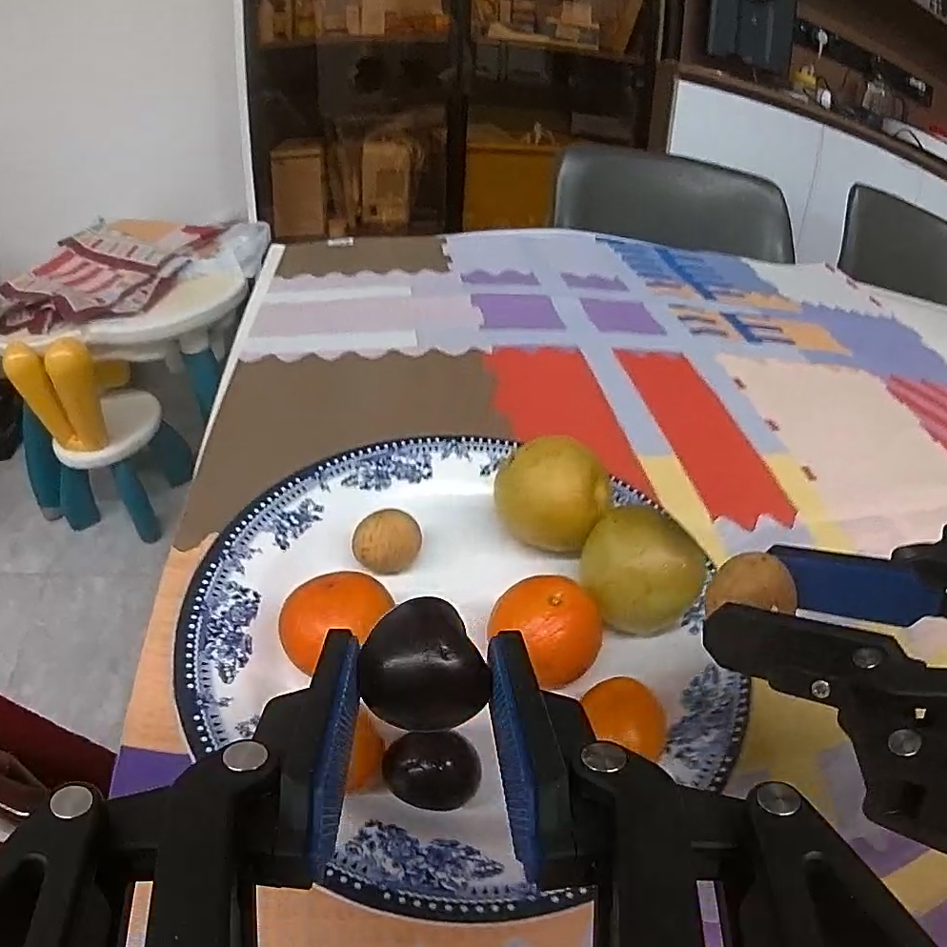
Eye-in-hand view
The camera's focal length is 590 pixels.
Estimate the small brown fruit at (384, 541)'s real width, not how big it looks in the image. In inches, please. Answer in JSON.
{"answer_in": 1.1}
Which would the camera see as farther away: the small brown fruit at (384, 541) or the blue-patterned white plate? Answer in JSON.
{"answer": "small brown fruit"}
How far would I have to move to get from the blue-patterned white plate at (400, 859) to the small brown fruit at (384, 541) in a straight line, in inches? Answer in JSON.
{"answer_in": 4.7}
